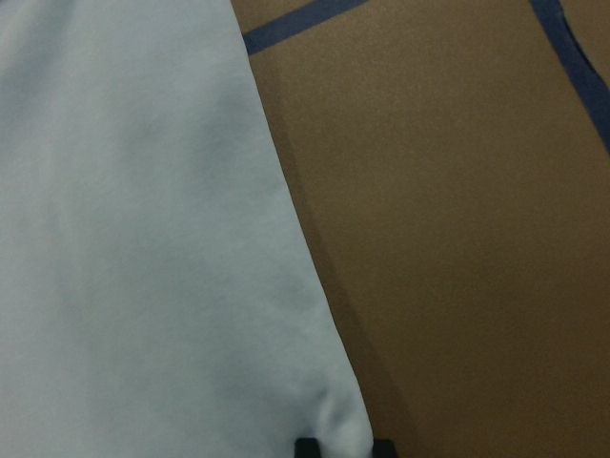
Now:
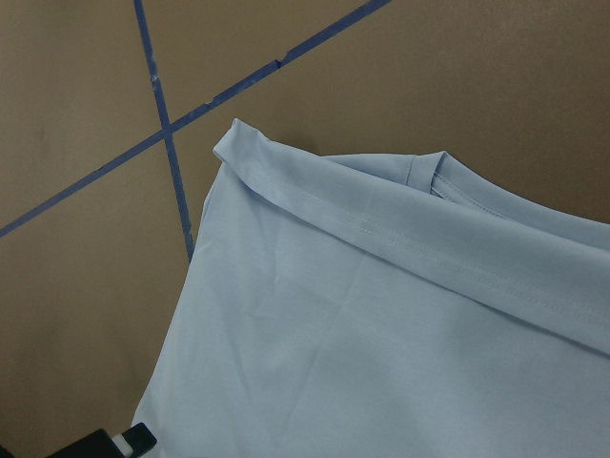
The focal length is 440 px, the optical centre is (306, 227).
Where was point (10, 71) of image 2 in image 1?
out of view
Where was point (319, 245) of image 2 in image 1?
out of view
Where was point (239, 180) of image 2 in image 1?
out of view
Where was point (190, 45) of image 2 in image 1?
out of view
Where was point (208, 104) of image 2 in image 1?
out of view
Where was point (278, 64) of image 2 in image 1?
out of view
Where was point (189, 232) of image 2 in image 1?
out of view
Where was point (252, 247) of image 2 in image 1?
out of view
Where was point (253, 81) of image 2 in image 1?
out of view
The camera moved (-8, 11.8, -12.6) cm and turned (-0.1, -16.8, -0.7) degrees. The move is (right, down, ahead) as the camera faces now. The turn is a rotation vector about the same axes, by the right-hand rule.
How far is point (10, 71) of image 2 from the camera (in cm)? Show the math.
Same point in image 1: out of view, so can't triangulate
Estimated depth ≈ 55.1 cm
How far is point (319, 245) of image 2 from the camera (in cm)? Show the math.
Same point in image 1: out of view, so can't triangulate
Estimated depth ≈ 32.1 cm
